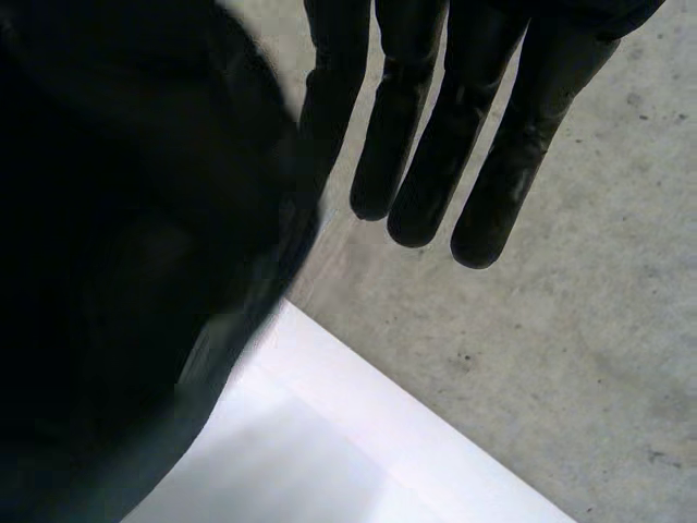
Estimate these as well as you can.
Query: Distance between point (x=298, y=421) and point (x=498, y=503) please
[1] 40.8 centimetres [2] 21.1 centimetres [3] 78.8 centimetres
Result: 2
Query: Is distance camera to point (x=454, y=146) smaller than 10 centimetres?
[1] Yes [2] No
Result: 2
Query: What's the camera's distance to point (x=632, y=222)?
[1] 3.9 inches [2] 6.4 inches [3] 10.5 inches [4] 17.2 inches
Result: 4
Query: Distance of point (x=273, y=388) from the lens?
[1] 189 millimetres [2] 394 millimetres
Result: 2
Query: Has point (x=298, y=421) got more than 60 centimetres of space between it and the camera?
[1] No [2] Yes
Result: 1
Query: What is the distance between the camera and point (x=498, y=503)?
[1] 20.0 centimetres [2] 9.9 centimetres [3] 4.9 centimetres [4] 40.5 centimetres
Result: 4
